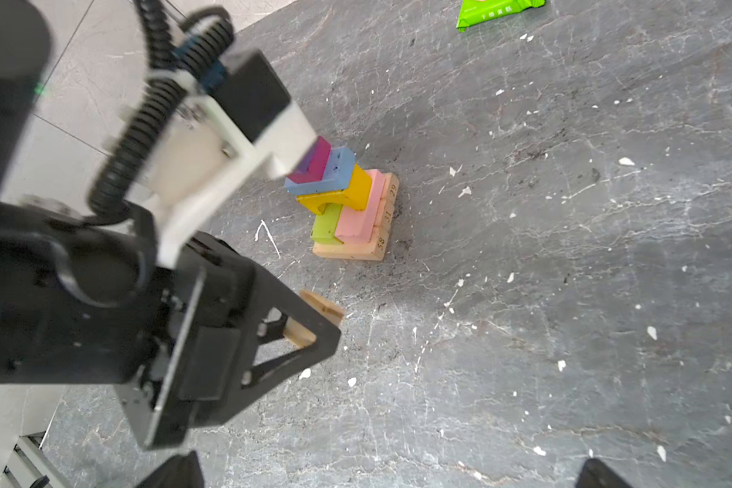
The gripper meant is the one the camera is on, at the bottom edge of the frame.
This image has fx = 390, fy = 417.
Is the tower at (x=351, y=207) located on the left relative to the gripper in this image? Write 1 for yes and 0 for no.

1

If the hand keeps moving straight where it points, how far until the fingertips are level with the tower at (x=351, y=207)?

Approx. 25.1 cm.

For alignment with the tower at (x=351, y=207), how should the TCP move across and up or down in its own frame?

Left by 2.6 cm; down by 3.2 cm.

